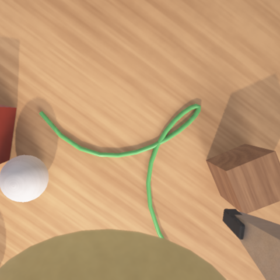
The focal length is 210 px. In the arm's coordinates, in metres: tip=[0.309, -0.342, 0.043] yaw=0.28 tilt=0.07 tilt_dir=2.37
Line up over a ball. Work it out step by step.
Ball: at (23, 178)
Going straight down, the gripper lands at: (114, 165)
Error right in the picture ~ -0.070 m
Error up in the picture ~ -0.004 m
Picture right, in the arm's axes = (cos(yaw), sin(yaw)) = (cos(0.28), sin(0.28)) = (0.961, 0.276)
Picture up, in the arm's axes = (-sin(yaw), cos(yaw)) = (-0.276, 0.961)
Move = error right * picture right + error up * picture up = -0.070 * (0.961, 0.276) + (-0.004) * (-0.276, 0.961) = (-0.066, -0.023) m
Goal = tip + move = (0.309, -0.342) + (-0.066, -0.023) = (0.243, -0.365) m
Length of the move = sqrt((-0.066)**2 + (-0.023)**2) = 0.070 m
Lined up before moving (within 0.02 m)? 0.070 >= 0.02, so no
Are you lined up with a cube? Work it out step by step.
Cube: at (249, 177)
Going straight down, the gripper lands at: (114, 165)
Error right in the picture ~ 0.101 m
Error up in the picture ~ 0.002 m
Picture right, in the arm's axes = (cos(yaw), sin(yaw)) = (cos(0.28), sin(0.28)) = (0.961, 0.276)
Picture up, in the arm's axes = (-sin(yaw), cos(yaw)) = (-0.276, 0.961)
Move = error right * picture right + error up * picture up = 0.101 * (0.961, 0.276) + 0.002 * (-0.276, 0.961) = (0.097, 0.030) m
Goal = tip + move = (0.309, -0.342) + (0.097, 0.030) = (0.406, -0.312) m
Length of the move = sqrt(0.097**2 + 0.030**2) = 0.102 m
Lined up (within 0.02 m)? 0.102 >= 0.02, so no
